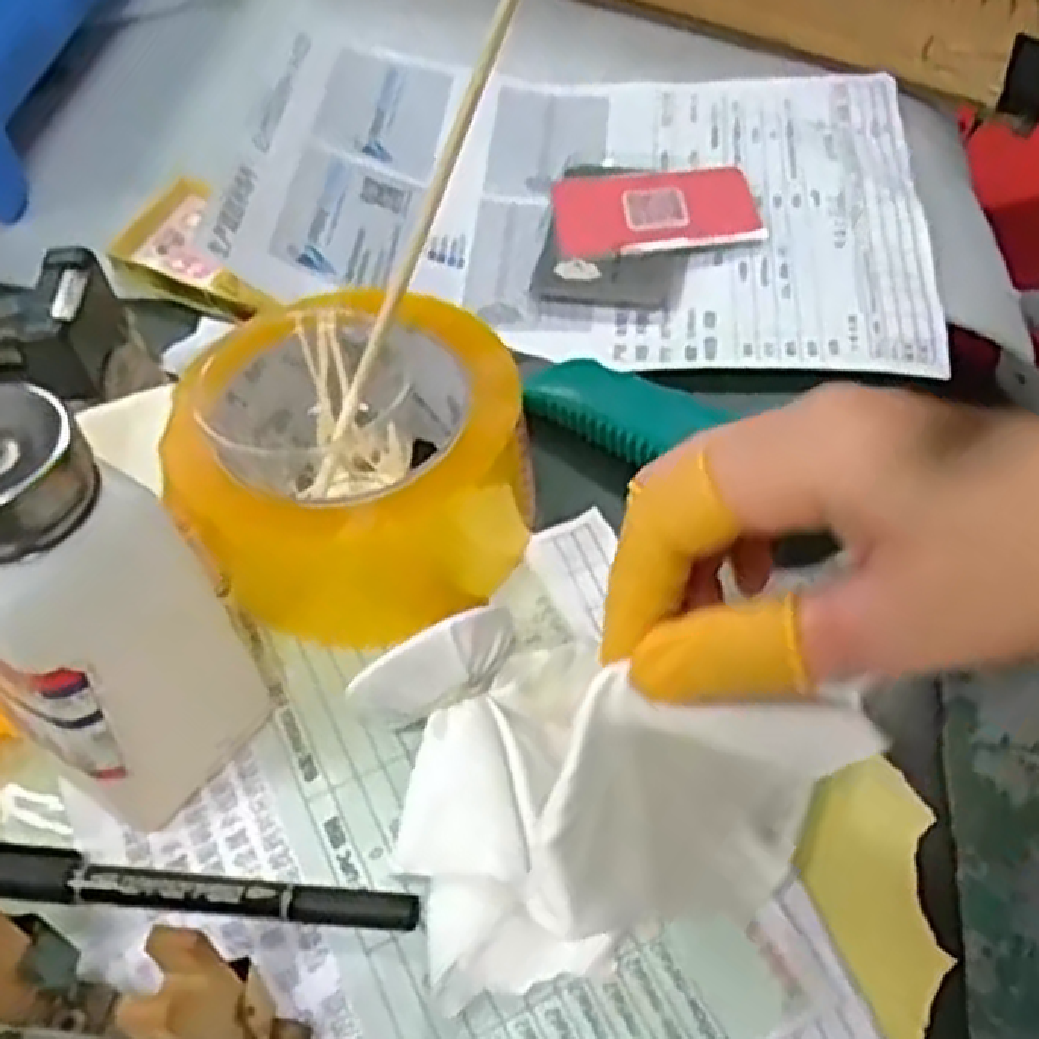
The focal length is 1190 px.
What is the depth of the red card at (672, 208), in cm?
51.4
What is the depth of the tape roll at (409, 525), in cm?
38.5
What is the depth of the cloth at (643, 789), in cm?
30.6
